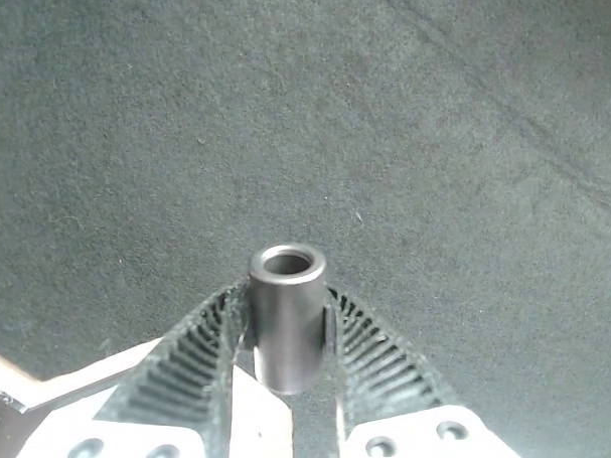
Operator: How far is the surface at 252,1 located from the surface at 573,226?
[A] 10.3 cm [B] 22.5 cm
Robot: B
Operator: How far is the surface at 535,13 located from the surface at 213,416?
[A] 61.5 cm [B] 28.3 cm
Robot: B
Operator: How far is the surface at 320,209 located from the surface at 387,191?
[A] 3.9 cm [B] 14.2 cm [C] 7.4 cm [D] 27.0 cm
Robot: A
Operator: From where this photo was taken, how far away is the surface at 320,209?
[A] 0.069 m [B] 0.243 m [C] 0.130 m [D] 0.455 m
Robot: B
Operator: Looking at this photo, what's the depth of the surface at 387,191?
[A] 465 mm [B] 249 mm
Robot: B
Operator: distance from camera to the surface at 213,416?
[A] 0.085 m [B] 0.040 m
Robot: A
